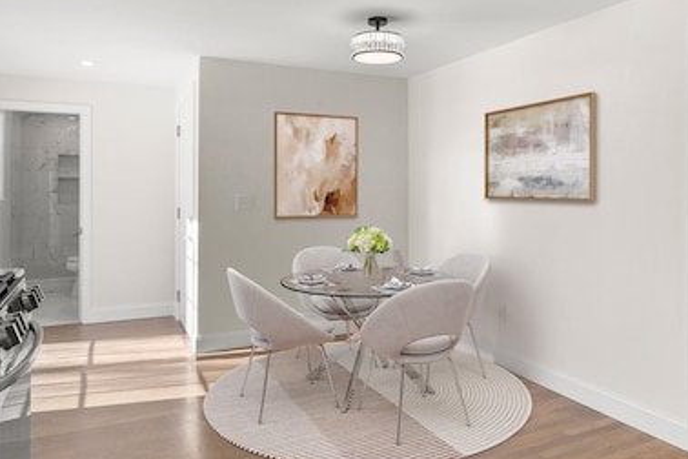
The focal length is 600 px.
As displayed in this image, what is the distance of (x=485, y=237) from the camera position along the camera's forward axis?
14.9 feet

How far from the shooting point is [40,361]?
4698 mm

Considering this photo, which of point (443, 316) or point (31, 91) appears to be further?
point (31, 91)

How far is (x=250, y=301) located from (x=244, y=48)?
6.85 feet

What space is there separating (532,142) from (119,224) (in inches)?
162

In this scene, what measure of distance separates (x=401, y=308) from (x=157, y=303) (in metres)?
3.89

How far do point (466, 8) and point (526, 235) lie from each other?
1.61m

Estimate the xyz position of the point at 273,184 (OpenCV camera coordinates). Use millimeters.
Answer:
(-584, -386, 5096)

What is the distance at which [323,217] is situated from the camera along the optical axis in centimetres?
530

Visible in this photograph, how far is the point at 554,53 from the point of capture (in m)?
3.80

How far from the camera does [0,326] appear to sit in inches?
71.2

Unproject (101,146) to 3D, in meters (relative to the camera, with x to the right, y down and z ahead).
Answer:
(-2.36, -0.82, 5.97)

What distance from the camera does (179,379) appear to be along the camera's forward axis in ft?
13.8

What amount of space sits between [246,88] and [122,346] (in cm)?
235

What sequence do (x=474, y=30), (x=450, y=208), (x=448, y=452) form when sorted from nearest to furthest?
(x=448, y=452) < (x=474, y=30) < (x=450, y=208)

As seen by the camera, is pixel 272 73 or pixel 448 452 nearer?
pixel 448 452

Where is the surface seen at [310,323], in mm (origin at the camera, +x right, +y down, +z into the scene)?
(-182, 520, 3420)

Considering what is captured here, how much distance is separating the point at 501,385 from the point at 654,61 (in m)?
2.20

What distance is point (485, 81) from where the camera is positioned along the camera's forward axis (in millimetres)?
4487

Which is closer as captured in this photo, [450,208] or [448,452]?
[448,452]

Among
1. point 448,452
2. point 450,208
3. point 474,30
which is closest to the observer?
point 448,452

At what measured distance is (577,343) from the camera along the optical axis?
370 cm

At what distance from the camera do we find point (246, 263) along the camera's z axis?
5.05 metres
